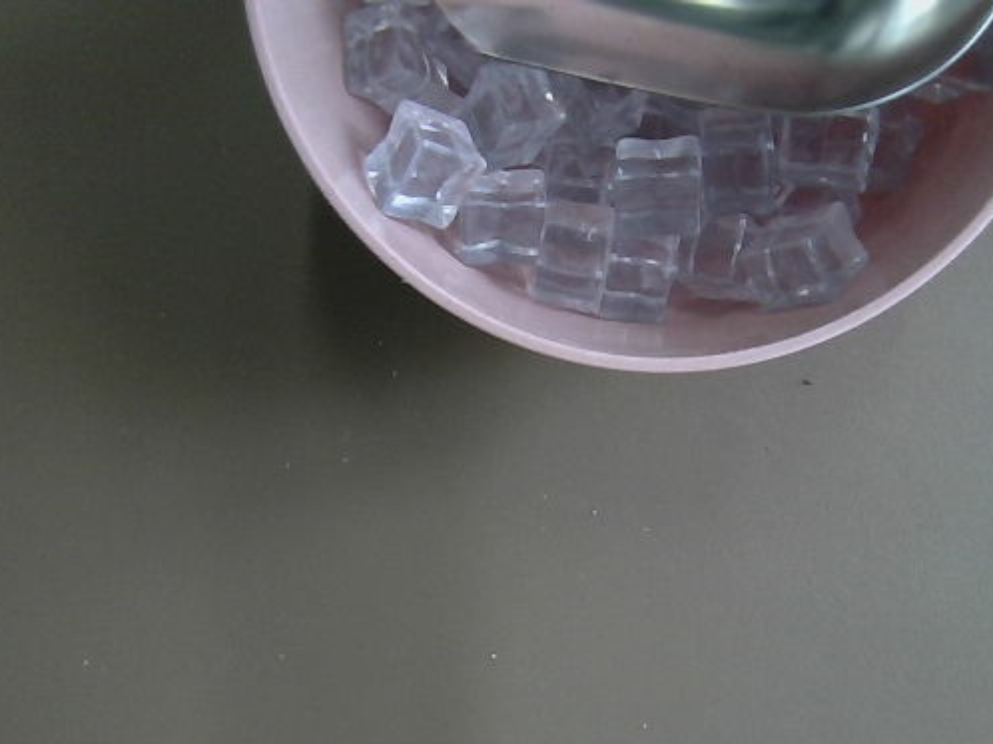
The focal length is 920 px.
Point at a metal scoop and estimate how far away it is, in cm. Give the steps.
Pixel: (774, 54)
Edges: (501, 56), (958, 56)
Apparent size = 958 - 501 = 457 px
Physical size ≈ 11.4 cm
Distance from the camera = focal length × physical size / apparent size = 920 × 11.4 / 457 = 22.9 cm
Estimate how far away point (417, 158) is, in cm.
24.3
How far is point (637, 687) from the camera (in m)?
0.331
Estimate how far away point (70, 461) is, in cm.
32.6
